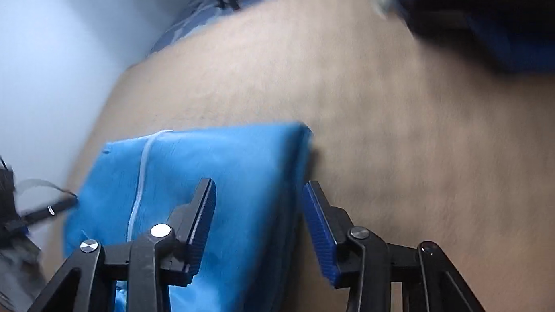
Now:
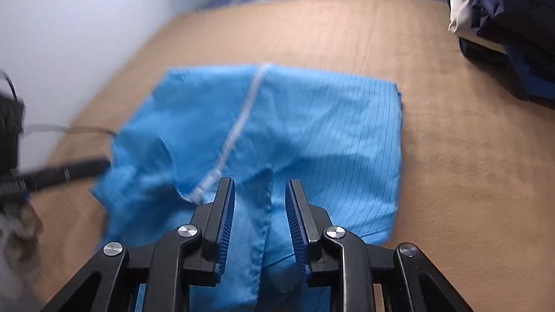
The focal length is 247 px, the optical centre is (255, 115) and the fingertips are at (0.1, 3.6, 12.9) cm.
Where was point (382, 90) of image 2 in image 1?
[269, 140]
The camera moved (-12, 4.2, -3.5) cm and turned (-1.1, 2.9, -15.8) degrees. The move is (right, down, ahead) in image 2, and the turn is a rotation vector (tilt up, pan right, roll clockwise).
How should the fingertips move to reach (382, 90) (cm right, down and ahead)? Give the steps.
Same point in image 1: (269, 140)
Lens distortion: too large to triangulate
Depth ≈ 20.9 cm
Right of the camera ≈ 11.9 cm
Down from the camera ≈ -2.4 cm
Offset = (right, down, depth) − fingertips = (11.9, -2.4, 20.9) − (0.1, 3.6, 12.9) = (11.8, -6.0, 8.0) cm
Between the fingers? no
